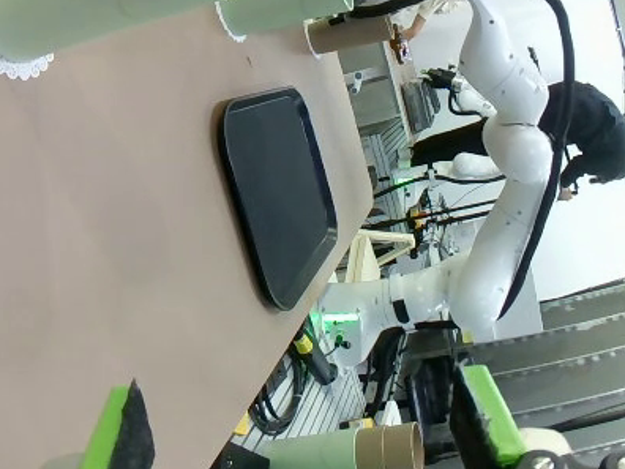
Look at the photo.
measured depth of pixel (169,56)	57.1 cm
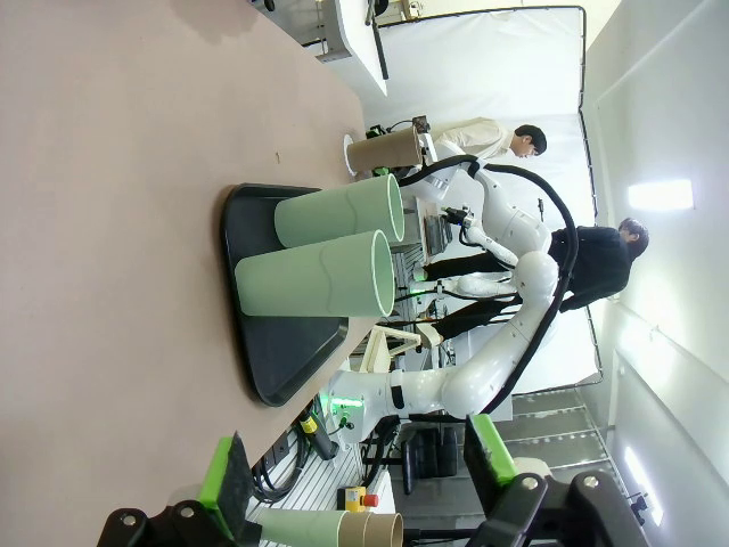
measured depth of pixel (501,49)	287.6 cm
